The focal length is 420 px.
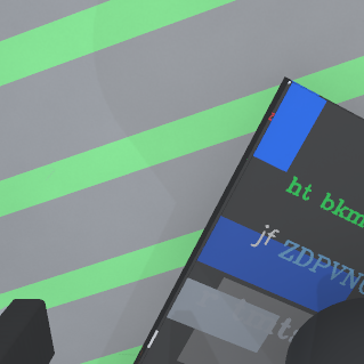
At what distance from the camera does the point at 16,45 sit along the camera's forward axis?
0.486 ft

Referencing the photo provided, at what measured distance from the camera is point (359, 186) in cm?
13.5

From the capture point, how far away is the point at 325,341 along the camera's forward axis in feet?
0.439

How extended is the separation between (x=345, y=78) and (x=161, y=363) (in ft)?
0.421

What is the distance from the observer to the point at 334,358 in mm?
124

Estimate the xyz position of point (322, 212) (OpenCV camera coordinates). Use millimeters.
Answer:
(48, 11, 140)

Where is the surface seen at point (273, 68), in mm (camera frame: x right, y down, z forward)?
(31, -38, 139)

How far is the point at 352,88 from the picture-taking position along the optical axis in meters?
0.138

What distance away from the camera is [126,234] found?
0.549ft

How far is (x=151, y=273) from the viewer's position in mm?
172

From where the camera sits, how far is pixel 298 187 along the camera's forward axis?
0.452 ft

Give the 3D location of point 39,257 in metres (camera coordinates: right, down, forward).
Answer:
(-0.054, 0.029, 0.175)

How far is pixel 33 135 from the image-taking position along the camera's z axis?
0.158 metres
